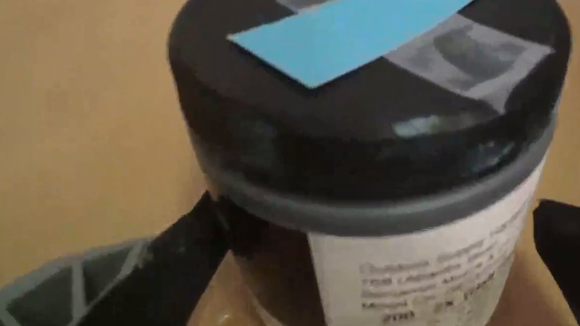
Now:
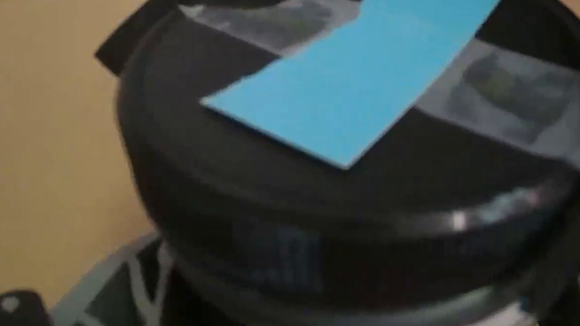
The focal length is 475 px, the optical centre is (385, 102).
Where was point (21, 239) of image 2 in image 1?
[121, 75]
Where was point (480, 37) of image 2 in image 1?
moved
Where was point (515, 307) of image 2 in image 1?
moved
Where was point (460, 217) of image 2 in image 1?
moved
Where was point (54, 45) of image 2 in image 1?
out of view
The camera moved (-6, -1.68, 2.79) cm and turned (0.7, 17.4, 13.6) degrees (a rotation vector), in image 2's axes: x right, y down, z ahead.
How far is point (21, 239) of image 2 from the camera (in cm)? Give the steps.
Same point in image 1: (121, 75)
Lens distortion: too large to triangulate
Estimated depth ~ 13.0 cm
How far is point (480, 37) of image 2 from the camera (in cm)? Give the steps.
Same point in image 1: it moved, so can't triangulate
Estimated depth ~ 7.6 cm
